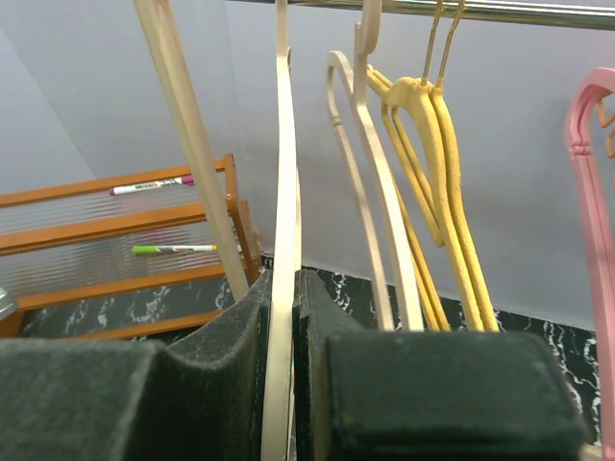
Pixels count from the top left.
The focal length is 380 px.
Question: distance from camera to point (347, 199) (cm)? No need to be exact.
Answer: 64 cm

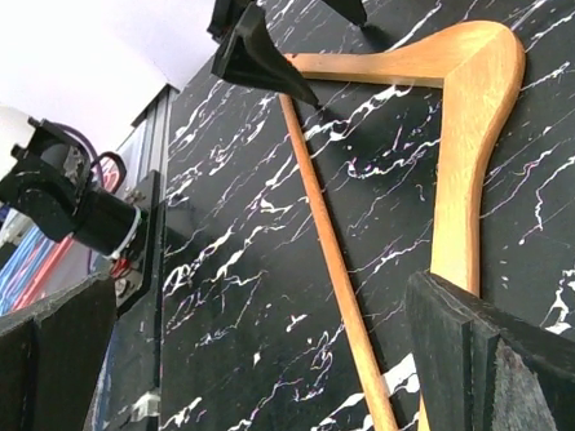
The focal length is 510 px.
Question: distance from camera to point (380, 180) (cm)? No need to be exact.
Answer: 31 cm

